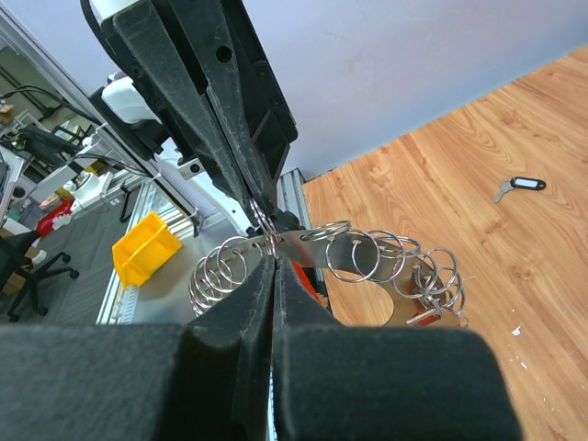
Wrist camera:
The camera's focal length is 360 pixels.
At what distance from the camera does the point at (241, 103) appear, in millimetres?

168 mm

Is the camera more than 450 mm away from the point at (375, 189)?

Yes

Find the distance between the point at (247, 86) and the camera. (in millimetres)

194 mm

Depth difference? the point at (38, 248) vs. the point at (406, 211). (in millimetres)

3042 mm

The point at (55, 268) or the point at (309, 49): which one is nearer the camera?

The point at (309, 49)

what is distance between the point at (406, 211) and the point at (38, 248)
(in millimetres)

4182 mm

